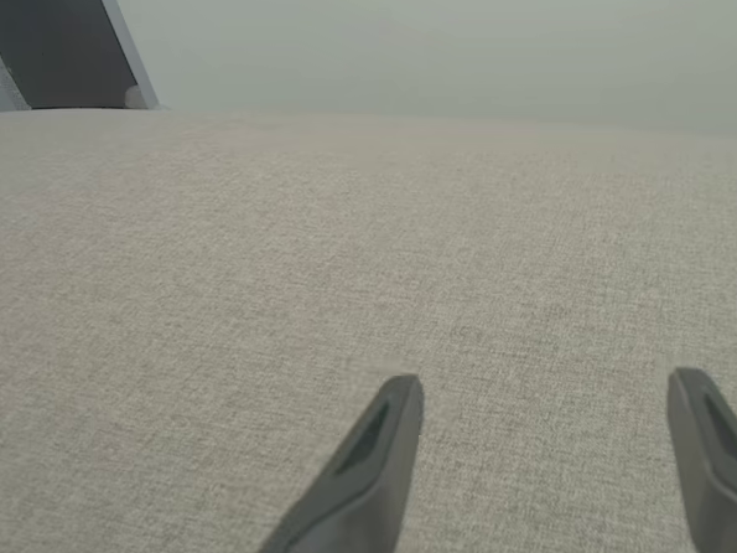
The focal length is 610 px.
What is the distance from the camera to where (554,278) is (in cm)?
23.4

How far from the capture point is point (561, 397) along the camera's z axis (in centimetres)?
18.2

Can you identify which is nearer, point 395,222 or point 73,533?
point 73,533

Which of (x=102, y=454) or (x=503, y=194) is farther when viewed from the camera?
(x=503, y=194)

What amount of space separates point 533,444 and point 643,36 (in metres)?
0.569

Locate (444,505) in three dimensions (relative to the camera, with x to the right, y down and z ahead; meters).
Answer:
(0.019, 0.063, 0.164)

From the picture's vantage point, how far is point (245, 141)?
0.428m

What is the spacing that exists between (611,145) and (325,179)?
0.162 meters

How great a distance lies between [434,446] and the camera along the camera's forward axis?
0.180 metres

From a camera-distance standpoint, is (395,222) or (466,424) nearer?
(466,424)

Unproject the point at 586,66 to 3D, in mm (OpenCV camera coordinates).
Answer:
(230, -228, 647)

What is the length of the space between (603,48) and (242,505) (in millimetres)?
607

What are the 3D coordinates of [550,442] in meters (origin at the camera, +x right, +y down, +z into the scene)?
(0.052, 0.049, 0.170)

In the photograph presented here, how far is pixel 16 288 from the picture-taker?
307mm

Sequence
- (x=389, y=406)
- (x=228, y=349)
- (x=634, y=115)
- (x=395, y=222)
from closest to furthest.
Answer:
(x=389, y=406) → (x=228, y=349) → (x=395, y=222) → (x=634, y=115)

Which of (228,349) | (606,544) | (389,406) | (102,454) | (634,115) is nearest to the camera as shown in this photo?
(389,406)

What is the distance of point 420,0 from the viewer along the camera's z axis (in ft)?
2.310

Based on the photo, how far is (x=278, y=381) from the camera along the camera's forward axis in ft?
0.721

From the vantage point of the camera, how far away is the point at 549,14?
0.640 m

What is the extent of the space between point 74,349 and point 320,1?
0.613 meters

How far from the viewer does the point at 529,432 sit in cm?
17.5

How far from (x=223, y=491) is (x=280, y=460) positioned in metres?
0.017

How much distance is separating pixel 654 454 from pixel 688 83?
0.569m
